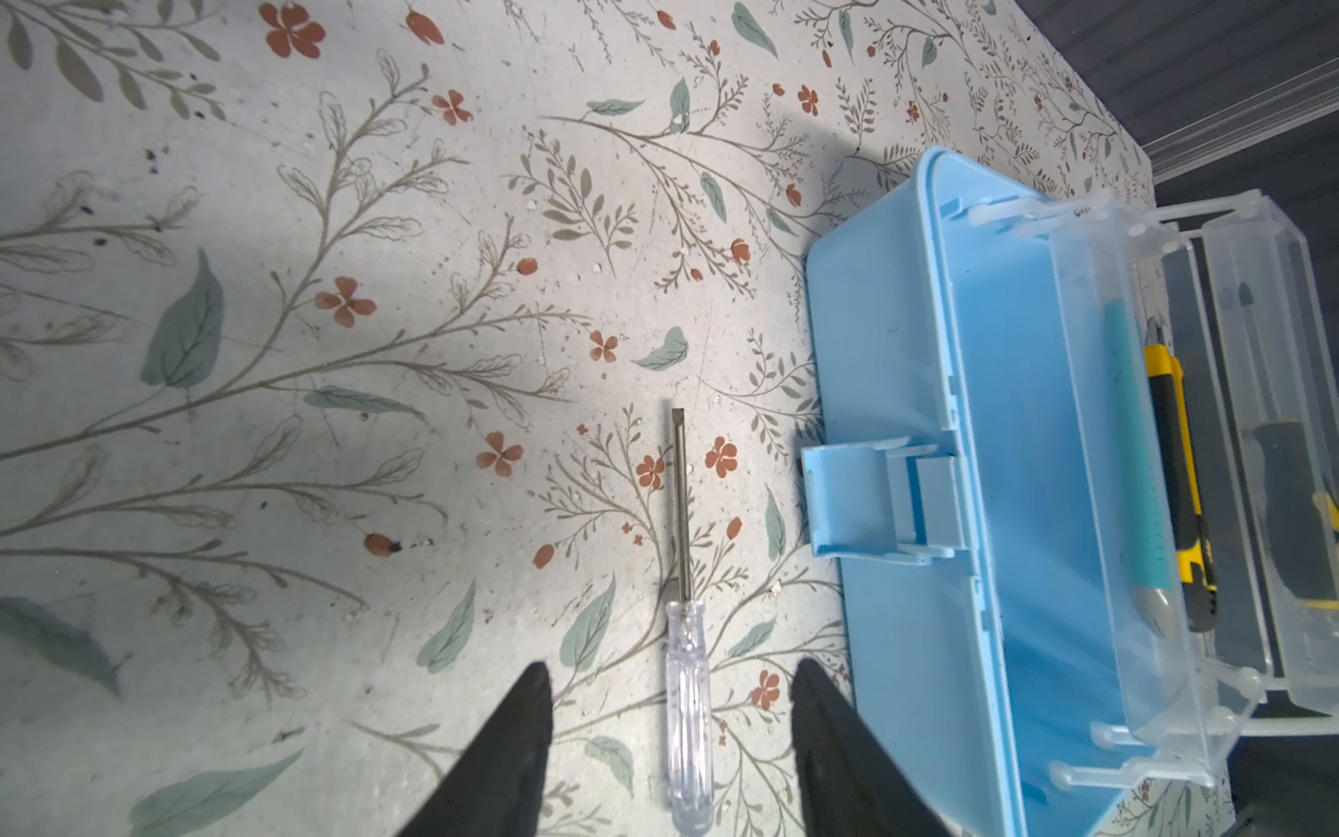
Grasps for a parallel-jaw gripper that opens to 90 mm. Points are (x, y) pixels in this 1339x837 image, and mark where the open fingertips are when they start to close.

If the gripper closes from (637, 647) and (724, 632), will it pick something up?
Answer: Yes

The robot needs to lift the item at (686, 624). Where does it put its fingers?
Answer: [[638, 645], [723, 634]]

